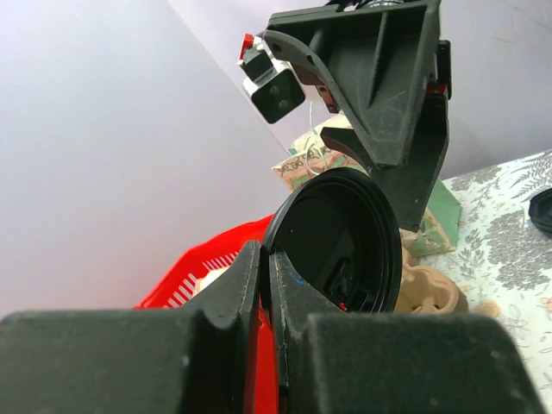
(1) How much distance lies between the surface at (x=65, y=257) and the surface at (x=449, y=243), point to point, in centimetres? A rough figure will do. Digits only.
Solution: 65
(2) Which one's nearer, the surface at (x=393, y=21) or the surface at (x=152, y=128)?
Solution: surface at (x=393, y=21)
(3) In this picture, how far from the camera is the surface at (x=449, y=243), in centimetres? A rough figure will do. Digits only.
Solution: 53
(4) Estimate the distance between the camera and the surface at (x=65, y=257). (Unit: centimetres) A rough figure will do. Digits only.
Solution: 59
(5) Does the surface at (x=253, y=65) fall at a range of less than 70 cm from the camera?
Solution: yes
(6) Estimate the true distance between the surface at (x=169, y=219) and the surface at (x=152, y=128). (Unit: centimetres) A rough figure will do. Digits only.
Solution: 20
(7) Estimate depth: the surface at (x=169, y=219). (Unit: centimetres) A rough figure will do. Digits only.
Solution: 72
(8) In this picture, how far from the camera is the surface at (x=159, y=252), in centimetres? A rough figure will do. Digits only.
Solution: 69
